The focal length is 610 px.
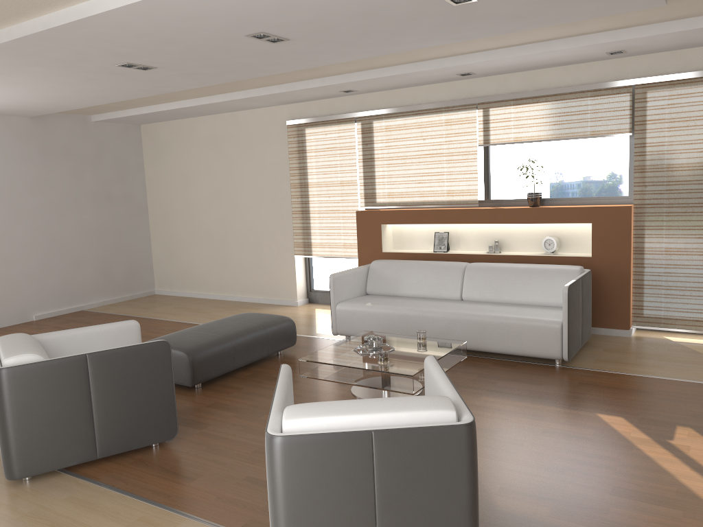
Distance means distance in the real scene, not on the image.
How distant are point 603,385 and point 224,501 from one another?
2.80 meters

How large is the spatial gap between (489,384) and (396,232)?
2888 millimetres

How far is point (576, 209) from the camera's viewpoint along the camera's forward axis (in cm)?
570

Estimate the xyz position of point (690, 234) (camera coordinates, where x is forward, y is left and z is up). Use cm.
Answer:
(530, -295, 25)

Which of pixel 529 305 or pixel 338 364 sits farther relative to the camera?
pixel 529 305

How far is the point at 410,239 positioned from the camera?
6.95 meters

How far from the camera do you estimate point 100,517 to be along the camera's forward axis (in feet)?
9.48

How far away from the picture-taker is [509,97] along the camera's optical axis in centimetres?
595

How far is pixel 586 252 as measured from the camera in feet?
19.5

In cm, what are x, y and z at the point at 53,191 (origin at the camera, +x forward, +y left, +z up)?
(779, 382, 92)

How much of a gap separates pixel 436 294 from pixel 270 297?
2.83 meters

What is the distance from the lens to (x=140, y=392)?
350cm

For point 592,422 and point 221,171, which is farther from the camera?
point 221,171

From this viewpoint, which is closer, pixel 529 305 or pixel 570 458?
pixel 570 458

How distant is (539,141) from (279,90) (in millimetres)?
2729

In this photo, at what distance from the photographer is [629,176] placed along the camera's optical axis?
5.71 m

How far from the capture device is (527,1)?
11.5 feet

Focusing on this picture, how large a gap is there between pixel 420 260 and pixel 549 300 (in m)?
1.69

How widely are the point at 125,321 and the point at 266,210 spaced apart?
3.89m

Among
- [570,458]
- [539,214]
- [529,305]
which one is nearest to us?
[570,458]

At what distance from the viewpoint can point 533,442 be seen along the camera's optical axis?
348cm

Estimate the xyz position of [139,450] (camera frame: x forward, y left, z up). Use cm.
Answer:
(362, 126, -111)

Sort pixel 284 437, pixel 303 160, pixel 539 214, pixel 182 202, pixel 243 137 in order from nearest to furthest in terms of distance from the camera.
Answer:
pixel 284 437
pixel 539 214
pixel 303 160
pixel 243 137
pixel 182 202
